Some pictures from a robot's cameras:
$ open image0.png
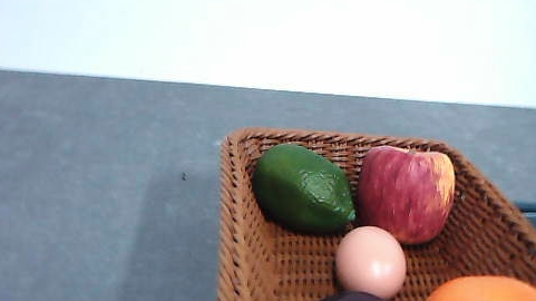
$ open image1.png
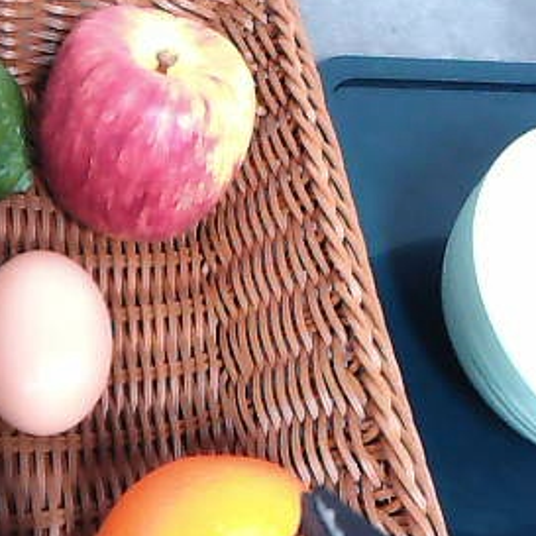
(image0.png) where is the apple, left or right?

Right.

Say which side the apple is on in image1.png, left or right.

Left.

